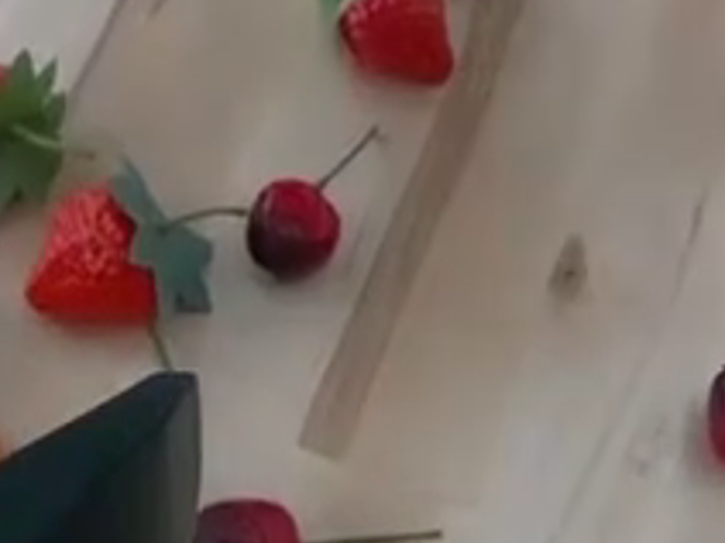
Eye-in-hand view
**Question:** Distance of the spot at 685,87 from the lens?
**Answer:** 31.8cm

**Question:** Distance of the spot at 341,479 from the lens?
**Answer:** 25.9cm

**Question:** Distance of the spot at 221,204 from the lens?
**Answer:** 29.4cm

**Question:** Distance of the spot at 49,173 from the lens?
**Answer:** 28.7cm

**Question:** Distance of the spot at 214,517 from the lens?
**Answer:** 23.8cm

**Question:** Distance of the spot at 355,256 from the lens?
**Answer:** 28.7cm

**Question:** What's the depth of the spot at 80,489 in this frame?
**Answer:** 7.9cm

